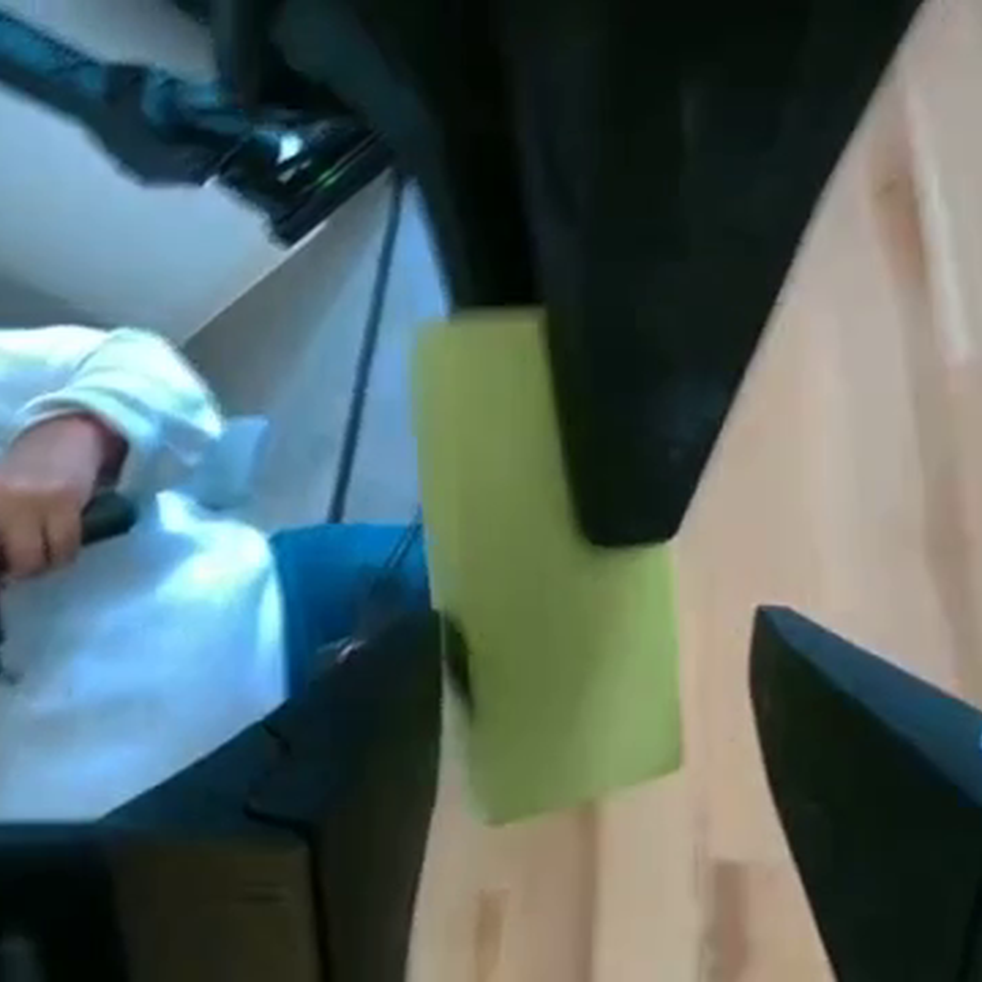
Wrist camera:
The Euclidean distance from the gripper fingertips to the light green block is 1 centimeter.
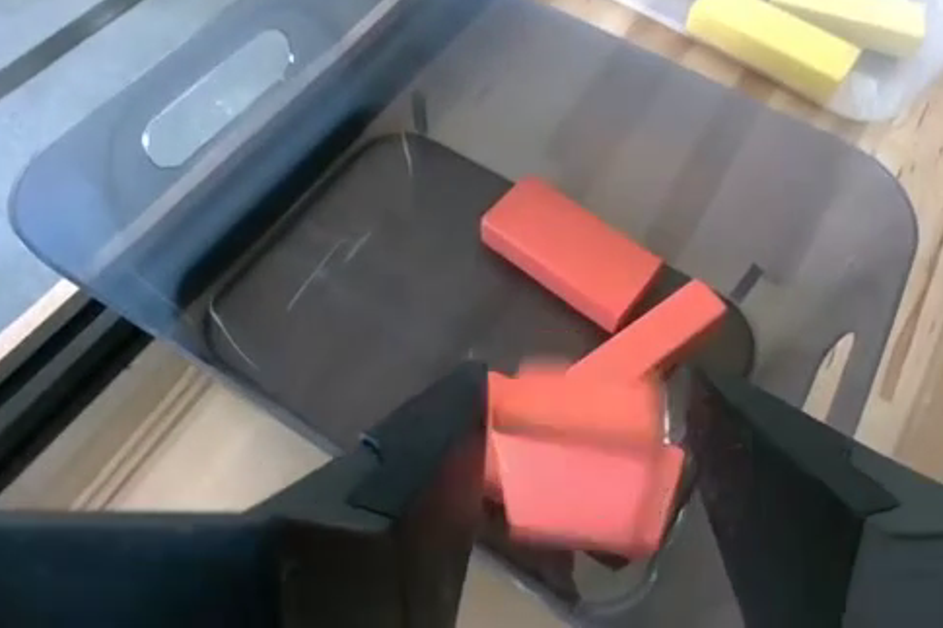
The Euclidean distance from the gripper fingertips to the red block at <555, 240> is 12 centimeters.
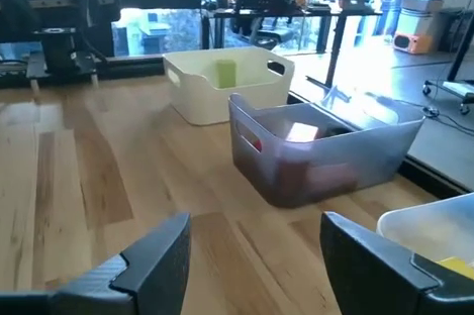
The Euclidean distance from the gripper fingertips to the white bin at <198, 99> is 40 centimeters.
